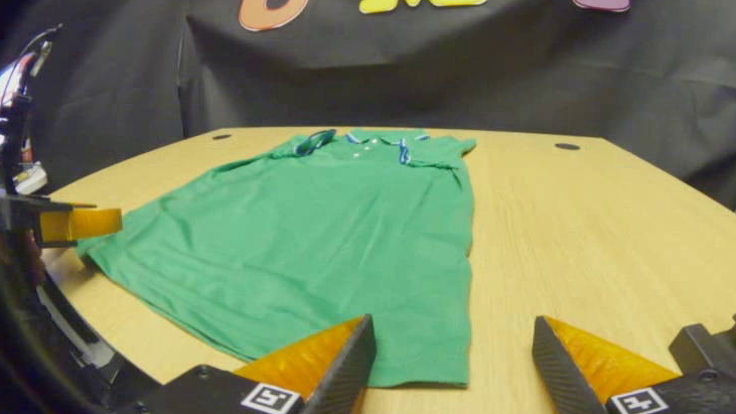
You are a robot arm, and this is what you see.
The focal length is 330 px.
Q: Say the depth of the spot at <405, 402>.
A: 132 mm from the camera.
Q: Say the depth of the spot at <530, 238>.
A: 261 mm from the camera.
Q: Say the depth of the spot at <663, 324>.
A: 127 mm from the camera.
